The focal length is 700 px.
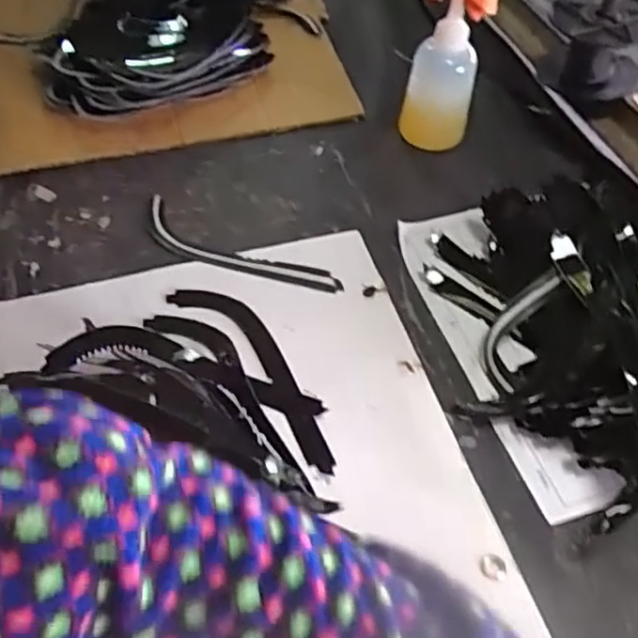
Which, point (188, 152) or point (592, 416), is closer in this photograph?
point (592, 416)

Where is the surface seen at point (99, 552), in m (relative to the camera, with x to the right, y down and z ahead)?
(-0.075, 0.080, 0.237)

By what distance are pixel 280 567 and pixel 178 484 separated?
0.170ft

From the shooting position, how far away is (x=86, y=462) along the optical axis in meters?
0.243

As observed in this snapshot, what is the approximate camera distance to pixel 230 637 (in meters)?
0.267

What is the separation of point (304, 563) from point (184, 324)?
31.9 cm

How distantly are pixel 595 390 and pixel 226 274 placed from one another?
30.8cm

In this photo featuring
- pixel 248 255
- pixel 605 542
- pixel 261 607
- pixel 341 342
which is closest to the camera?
pixel 261 607

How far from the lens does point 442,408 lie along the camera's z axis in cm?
52.1

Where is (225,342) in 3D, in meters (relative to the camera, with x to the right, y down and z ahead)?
(-0.074, 0.019, 0.556)

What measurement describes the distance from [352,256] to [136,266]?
189mm

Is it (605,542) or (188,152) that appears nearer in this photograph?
(605,542)

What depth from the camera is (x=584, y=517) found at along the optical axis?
1.521 ft

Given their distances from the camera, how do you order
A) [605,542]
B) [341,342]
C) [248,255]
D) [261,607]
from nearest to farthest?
[261,607], [605,542], [341,342], [248,255]

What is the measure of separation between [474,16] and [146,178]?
34.3cm

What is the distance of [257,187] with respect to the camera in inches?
26.88

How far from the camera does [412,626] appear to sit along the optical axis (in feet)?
0.962

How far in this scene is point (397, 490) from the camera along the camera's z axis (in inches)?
18.53

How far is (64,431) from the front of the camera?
250 mm

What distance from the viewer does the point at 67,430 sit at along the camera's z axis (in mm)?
250

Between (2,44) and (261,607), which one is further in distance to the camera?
(2,44)

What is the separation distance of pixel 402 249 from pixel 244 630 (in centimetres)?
41.6

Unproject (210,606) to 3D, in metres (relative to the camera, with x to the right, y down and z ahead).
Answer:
(-0.041, 0.110, 0.265)
